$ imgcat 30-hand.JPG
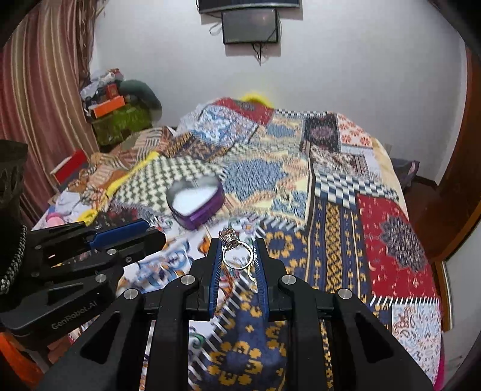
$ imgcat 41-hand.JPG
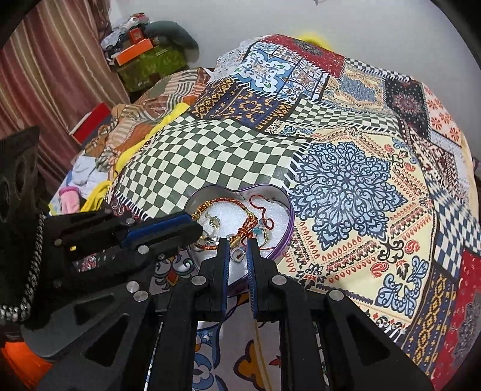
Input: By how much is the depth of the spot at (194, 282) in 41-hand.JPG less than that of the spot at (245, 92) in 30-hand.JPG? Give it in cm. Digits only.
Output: 122.9
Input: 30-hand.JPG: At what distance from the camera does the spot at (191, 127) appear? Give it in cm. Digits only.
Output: 61.9
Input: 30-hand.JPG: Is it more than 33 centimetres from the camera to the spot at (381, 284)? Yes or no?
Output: No.
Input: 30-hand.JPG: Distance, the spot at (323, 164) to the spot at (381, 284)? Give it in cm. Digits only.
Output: 31.7
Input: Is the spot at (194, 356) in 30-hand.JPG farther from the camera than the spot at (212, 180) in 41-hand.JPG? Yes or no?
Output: No.
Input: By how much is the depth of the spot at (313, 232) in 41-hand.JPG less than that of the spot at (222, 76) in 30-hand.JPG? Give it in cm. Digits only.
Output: 109.0
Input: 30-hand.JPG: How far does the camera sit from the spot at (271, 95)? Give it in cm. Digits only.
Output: 127.0
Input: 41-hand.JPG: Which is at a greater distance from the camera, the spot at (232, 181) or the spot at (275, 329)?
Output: spot at (232, 181)
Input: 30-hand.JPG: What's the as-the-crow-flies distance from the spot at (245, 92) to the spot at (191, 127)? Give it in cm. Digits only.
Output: 93.9
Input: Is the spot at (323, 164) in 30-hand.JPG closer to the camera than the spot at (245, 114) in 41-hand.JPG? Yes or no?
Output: No.
